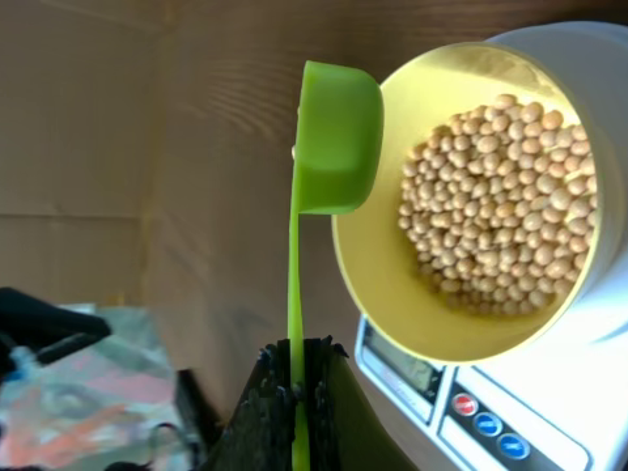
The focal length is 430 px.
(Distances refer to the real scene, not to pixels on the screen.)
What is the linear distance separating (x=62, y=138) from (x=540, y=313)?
0.85 metres

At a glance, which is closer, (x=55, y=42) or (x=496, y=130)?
(x=496, y=130)

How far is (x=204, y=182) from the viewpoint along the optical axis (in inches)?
24.33

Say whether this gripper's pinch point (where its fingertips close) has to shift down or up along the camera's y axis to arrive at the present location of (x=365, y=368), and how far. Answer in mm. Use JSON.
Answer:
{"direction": "down", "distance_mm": 57}

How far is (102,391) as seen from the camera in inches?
39.58

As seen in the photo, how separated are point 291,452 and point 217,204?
1.744ft

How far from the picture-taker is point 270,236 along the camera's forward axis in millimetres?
448

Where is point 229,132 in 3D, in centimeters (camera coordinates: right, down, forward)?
(-11.0, -13.4, 54.5)

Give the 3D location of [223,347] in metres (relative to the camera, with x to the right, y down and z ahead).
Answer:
(-0.120, 0.146, 0.550)

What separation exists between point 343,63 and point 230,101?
0.776 ft

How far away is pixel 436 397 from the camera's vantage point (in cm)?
24.4

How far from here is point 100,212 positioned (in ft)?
2.82

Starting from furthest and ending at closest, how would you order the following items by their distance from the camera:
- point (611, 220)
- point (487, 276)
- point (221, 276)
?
point (221, 276) → point (487, 276) → point (611, 220)

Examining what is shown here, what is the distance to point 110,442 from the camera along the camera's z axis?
1052 mm

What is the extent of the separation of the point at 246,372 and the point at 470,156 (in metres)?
0.39

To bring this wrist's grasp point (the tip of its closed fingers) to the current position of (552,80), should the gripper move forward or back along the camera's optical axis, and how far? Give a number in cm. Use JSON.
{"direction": "forward", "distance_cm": 3.1}

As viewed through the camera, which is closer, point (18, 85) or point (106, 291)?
point (18, 85)

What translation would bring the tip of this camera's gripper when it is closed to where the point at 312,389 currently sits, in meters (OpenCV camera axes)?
(0.006, -0.006, -0.016)

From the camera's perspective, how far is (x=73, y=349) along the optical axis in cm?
28.8

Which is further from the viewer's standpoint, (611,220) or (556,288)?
(556,288)

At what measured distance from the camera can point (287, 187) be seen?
0.42 m

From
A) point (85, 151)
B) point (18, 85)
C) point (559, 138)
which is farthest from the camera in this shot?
point (85, 151)

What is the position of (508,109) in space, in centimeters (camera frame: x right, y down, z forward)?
(8.0, -5.2, 18.0)

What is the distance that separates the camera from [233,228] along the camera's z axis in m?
0.53

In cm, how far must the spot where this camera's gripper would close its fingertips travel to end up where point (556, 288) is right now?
12.1

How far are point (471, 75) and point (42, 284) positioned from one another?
941 mm

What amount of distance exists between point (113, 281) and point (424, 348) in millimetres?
908
